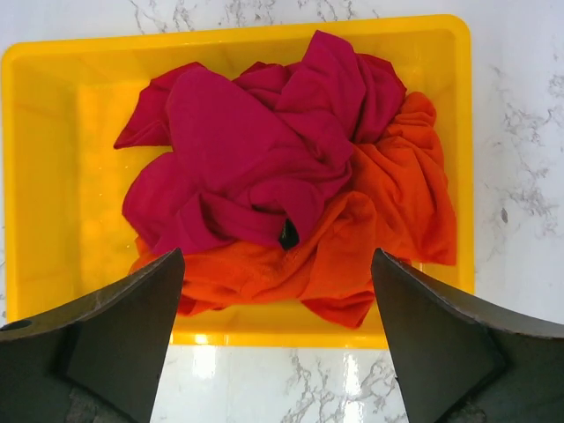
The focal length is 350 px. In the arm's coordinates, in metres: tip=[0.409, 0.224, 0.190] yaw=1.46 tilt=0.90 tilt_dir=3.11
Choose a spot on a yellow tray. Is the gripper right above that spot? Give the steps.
Yellow tray: at (69, 92)
Spot straight below the gripper: (290, 247)
Error right in the image ≈ -0.220 m
Error up in the image ≈ 0.147 m
Image right, in the arm's axes = (cos(yaw), sin(yaw)) = (cos(1.46), sin(1.46)) = (0.111, 0.994)
Image up, in the arm's axes = (-sin(yaw), cos(yaw)) = (-0.994, 0.111)
Move = error right × image right + error up × image up = -0.220 × (0.111, 0.994) + 0.147 × (-0.994, 0.111) = (-0.171, -0.202) m
Goal = tip + move = (0.409, 0.224) + (-0.171, -0.202) = (0.238, 0.022) m
Distance to move = √((-0.171)² + (-0.202)²) = 0.265 m
Lined up (within 0.02 m)? 0.265 ≥ 0.02, so no
